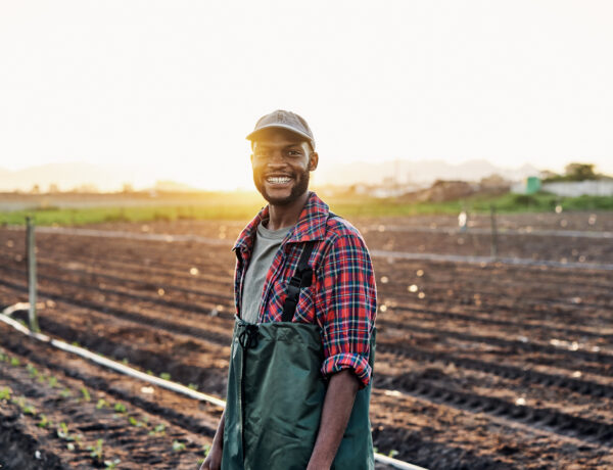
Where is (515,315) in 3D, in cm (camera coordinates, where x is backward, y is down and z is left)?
(-902, 113, -293)

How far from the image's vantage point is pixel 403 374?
6.43 metres

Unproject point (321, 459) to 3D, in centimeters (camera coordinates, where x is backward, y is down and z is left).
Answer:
(-189, 66, -4)

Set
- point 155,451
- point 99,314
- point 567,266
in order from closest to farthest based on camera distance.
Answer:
point 155,451, point 99,314, point 567,266

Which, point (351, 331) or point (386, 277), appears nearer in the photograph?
point (351, 331)

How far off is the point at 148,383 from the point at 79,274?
8.36 m

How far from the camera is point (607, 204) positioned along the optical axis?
49.5 metres

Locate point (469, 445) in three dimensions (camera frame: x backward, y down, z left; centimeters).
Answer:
(-473, 155, -120)

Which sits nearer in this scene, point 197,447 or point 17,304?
point 197,447

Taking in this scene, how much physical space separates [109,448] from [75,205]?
5994 cm

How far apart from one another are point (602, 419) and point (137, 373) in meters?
4.29

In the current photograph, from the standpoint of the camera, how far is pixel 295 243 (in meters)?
2.01

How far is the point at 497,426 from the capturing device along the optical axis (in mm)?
5109

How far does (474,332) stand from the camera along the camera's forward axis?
8.02 metres

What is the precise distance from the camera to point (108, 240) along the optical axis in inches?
864

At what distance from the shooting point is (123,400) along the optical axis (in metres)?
5.80

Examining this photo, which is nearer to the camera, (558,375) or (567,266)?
(558,375)

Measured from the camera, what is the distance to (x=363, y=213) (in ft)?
150

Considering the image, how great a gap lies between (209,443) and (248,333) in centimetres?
301

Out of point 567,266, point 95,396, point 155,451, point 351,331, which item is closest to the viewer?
point 351,331

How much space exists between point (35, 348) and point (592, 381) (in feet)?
19.9

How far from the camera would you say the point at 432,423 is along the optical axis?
5172mm

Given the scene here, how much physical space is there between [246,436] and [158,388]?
431 centimetres
